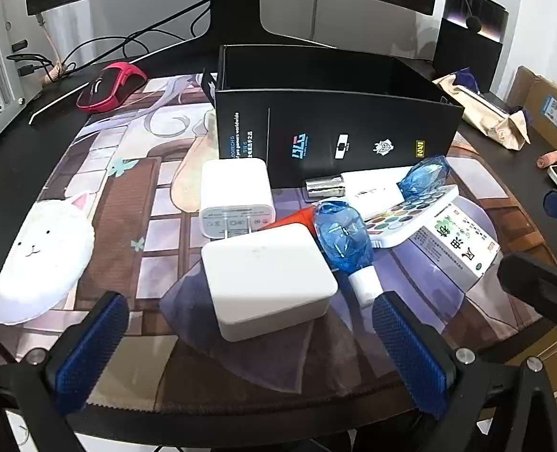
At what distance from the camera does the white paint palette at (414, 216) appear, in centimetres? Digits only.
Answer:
15
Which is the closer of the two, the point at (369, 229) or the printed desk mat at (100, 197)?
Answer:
point at (369, 229)
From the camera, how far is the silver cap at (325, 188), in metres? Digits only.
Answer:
0.19
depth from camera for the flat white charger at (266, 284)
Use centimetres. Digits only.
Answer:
12
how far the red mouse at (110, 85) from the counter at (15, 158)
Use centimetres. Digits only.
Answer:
14
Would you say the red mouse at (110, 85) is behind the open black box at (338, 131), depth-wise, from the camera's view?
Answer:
Yes.
